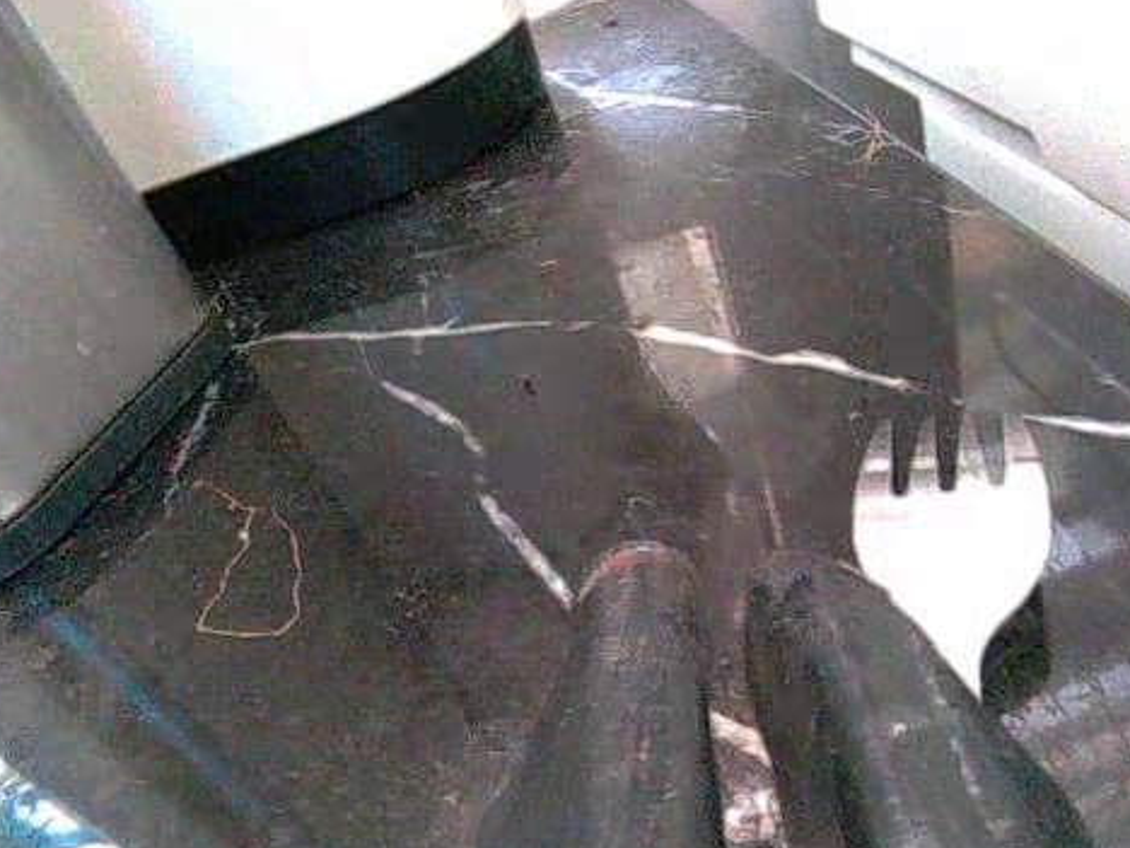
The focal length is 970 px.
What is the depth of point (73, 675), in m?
0.18
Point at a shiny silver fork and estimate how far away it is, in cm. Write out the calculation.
Position in the image: (952, 515)
Endpoints: (858, 553), (1046, 553)
Span in the image = 1046 - 858 = 188 px
Actual span ≈ 2.6 cm
Depth = focal length × actual span / span in the image = 970 × 2.6 / 188 = 13.4 cm
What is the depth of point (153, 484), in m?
0.23
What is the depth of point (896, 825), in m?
0.06
